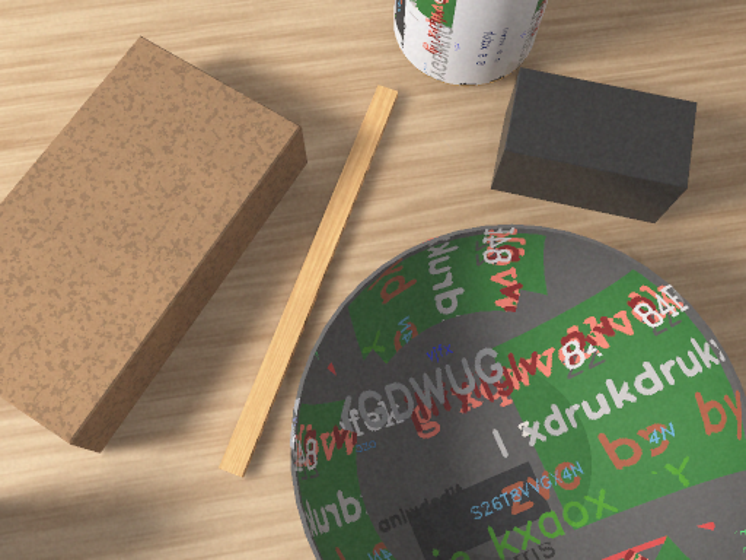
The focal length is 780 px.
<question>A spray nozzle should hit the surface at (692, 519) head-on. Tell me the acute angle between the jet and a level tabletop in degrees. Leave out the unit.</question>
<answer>33</answer>
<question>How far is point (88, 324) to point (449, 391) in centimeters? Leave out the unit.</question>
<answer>14.0</answer>
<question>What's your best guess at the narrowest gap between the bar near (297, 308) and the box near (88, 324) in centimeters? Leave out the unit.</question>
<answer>1.7</answer>
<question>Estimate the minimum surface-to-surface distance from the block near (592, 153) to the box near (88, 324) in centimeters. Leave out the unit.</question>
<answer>8.1</answer>
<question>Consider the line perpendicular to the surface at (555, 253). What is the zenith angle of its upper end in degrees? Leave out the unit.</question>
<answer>72</answer>
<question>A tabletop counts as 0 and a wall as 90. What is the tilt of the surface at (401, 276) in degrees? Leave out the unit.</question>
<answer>72</answer>
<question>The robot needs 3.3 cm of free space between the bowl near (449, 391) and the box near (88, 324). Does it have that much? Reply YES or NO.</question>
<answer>YES</answer>
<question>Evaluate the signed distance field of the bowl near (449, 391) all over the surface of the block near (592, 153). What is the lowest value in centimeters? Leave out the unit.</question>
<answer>4.2</answer>
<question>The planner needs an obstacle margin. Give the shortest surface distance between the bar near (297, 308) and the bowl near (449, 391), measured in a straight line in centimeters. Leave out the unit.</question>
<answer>3.5</answer>
